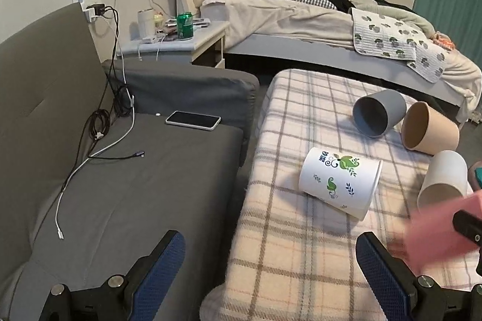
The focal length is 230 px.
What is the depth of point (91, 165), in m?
0.51
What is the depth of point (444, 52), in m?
1.02
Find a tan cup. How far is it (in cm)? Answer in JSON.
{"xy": [427, 132], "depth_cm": 30.2}
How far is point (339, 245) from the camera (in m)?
0.23
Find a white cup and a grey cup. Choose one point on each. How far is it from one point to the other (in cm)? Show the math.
White cup: pixel (344, 180), depth ≈ 22.3 cm
Grey cup: pixel (377, 112), depth ≈ 36.0 cm
Gap in the image plane ≈ 15.6 cm
Depth gap = 36.0 - 22.3 = 13.7 cm
Straight-line distance = √(gap in the image plane² + depth gap²) = √(15.6² + 13.7²) = 20.8 cm
